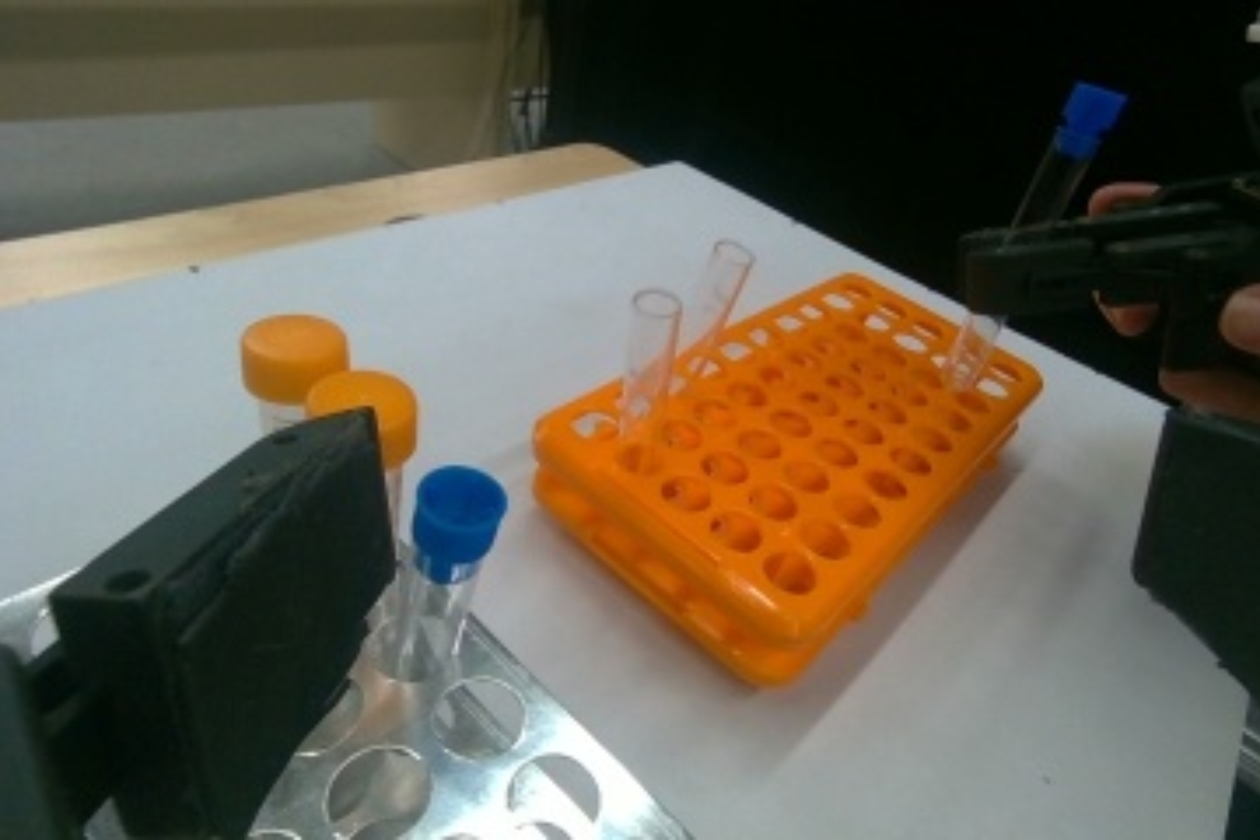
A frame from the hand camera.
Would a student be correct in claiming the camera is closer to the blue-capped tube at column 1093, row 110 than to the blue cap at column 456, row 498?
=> no
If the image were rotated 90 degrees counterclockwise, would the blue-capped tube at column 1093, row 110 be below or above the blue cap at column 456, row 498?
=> above
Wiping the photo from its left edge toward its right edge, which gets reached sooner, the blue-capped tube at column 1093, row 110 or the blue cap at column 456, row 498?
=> the blue cap
